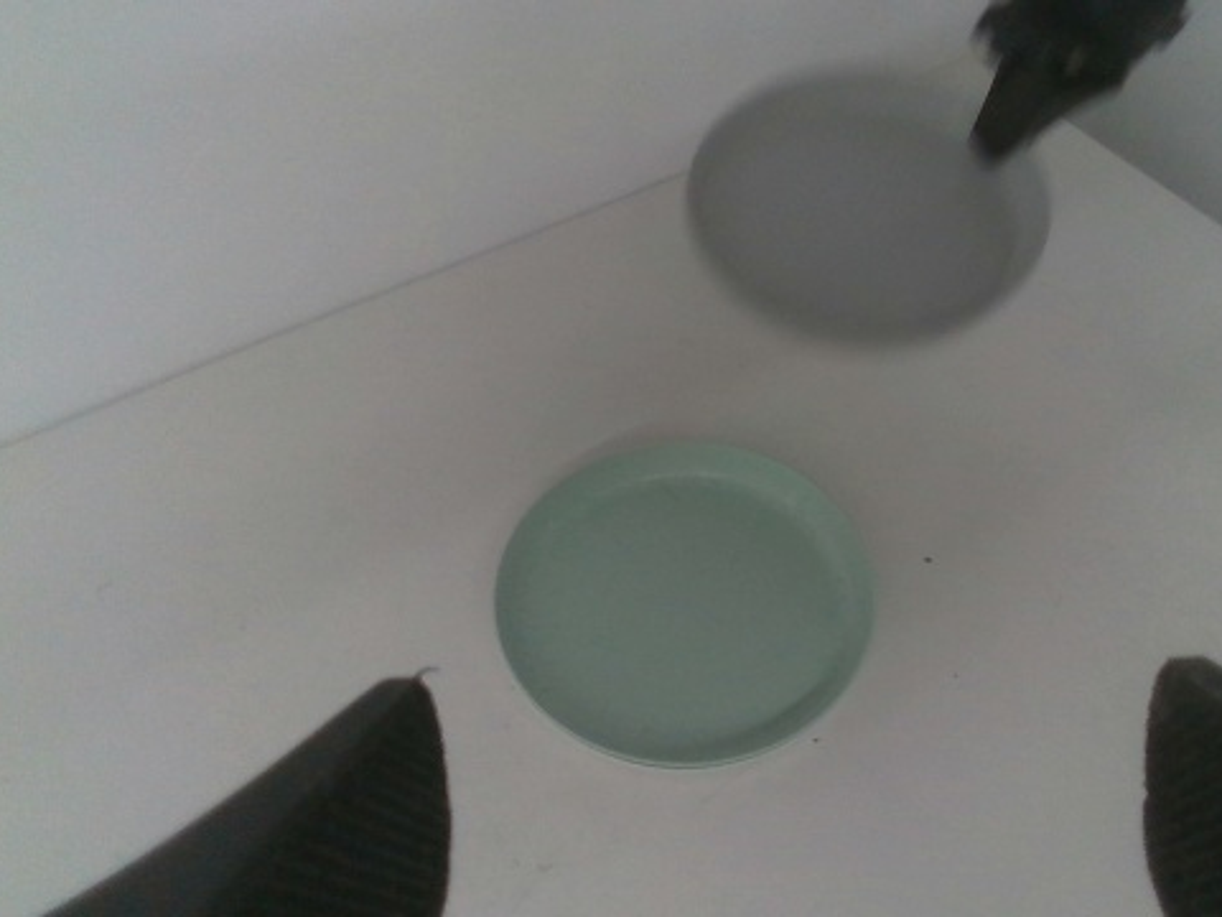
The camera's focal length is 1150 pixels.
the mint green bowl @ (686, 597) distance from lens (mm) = 579
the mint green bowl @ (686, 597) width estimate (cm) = 18.5
